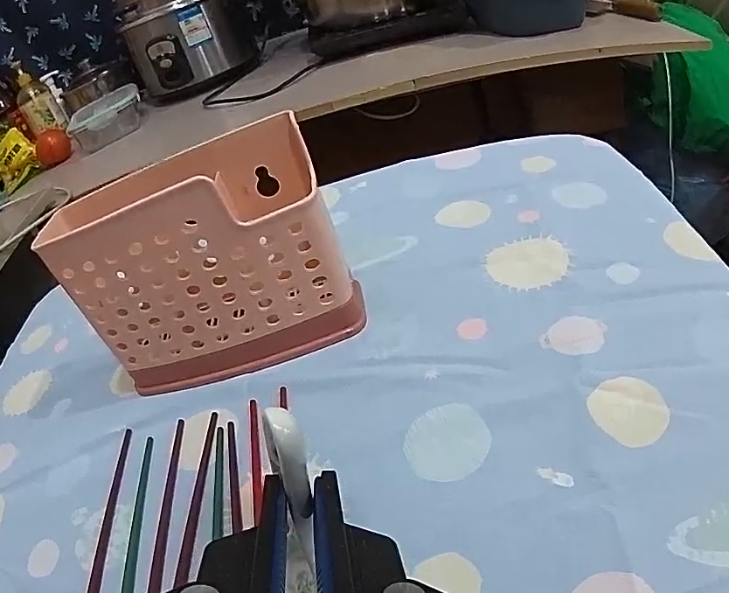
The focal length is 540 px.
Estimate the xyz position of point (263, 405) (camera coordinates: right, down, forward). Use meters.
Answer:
(-0.064, 0.070, 0.339)

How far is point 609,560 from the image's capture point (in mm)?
206

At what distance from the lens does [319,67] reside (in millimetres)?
867

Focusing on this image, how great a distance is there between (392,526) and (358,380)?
10.4 centimetres

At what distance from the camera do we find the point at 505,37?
2.589 feet

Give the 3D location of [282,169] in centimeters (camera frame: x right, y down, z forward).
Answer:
(-5.3, -8.6, 35.4)

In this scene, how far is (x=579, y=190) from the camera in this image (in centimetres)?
44.1

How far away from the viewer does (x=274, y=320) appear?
358 millimetres

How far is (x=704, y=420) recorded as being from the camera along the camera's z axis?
0.245m

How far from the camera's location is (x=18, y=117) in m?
1.011

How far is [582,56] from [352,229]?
0.471 meters

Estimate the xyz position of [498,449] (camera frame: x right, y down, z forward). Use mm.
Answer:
(71, 78, 269)

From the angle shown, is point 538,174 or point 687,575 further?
point 538,174

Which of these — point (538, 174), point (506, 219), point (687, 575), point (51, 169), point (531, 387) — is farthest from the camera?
point (51, 169)

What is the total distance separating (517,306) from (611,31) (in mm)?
651

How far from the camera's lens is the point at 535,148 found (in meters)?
0.521

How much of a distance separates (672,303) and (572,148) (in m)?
0.247

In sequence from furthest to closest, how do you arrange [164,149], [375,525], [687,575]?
1. [164,149]
2. [375,525]
3. [687,575]

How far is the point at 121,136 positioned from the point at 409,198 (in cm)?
65.9

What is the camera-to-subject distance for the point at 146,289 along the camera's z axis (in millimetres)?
327

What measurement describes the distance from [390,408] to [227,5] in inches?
35.59

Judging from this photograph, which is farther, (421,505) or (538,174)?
(538,174)
